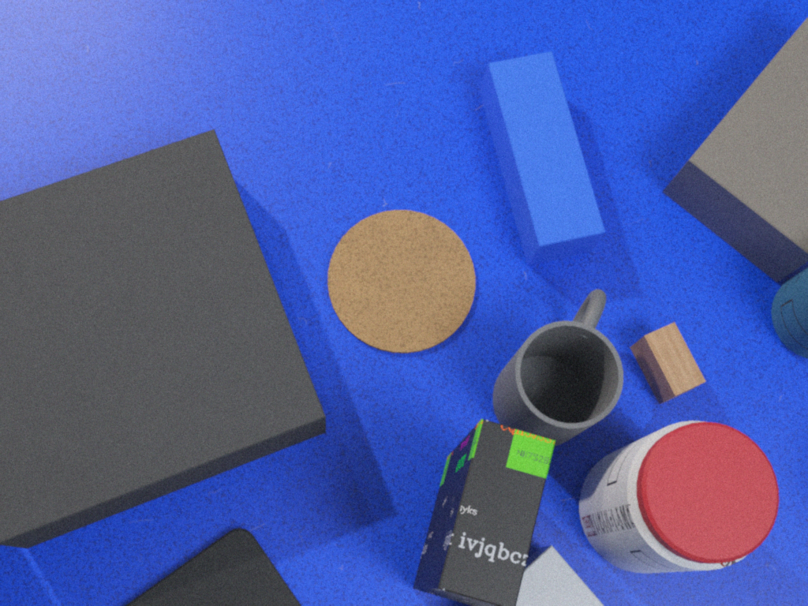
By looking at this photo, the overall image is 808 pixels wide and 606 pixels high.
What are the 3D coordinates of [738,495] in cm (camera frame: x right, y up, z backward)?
(18.0, -10.3, -58.6)

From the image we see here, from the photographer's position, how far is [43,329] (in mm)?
659

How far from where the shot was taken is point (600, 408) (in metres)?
0.67

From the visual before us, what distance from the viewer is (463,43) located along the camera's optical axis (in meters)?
0.80

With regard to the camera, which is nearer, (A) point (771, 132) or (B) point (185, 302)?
(B) point (185, 302)

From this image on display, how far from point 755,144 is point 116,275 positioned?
0.43 meters

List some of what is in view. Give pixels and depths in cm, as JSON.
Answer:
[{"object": "jar", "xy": [680, 500], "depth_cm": 58.3}, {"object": "box", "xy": [485, 516], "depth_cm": 55.0}]

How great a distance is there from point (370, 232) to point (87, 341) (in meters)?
0.21

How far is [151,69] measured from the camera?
78.1cm

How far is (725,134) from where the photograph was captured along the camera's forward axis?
0.73m

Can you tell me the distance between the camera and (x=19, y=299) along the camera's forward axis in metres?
0.66

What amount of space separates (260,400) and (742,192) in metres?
0.34

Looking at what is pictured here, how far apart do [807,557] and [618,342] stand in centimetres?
18.8

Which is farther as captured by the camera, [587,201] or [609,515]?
[587,201]

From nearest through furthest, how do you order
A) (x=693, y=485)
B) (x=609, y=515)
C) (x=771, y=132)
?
(x=693, y=485) < (x=609, y=515) < (x=771, y=132)

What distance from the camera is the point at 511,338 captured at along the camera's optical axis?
749 millimetres

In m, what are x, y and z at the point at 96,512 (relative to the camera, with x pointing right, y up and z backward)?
(-0.186, -0.127, -0.661)

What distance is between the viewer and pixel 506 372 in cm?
68.4
